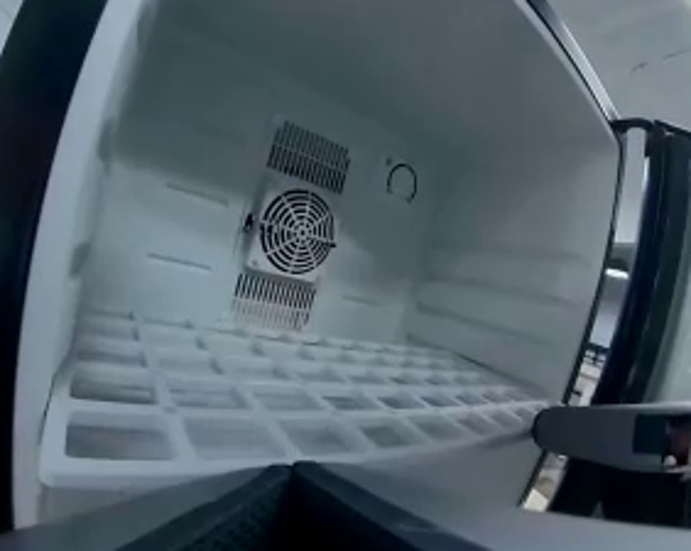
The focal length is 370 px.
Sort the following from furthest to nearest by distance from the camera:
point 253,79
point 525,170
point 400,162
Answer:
point 400,162
point 525,170
point 253,79

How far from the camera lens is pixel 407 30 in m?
0.227

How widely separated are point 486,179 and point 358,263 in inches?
6.63

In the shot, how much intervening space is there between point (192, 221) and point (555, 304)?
1.076ft

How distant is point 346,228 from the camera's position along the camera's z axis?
388 mm

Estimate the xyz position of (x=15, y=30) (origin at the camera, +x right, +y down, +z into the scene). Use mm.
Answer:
(-76, -61, 58)

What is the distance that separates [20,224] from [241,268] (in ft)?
0.843

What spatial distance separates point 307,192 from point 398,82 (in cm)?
12.9

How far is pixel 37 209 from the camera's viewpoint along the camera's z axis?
0.070 m

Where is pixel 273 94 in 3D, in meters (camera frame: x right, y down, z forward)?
(-0.062, -0.165, 0.312)

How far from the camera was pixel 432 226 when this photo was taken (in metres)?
0.447

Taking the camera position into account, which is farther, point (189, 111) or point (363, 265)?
point (363, 265)

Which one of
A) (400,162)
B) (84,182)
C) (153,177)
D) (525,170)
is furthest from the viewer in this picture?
(400,162)

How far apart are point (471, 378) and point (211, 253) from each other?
0.810 ft

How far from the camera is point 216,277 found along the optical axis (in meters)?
0.311

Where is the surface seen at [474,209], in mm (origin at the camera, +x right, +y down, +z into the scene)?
(144, -73, 407)

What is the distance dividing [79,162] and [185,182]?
0.219m

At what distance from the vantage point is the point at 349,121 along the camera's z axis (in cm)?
36.5

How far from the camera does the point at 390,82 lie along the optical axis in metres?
0.304

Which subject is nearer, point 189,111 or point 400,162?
point 189,111

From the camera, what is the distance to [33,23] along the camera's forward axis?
60 mm

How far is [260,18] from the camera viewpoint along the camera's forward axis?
0.237 meters

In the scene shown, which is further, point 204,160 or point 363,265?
point 363,265
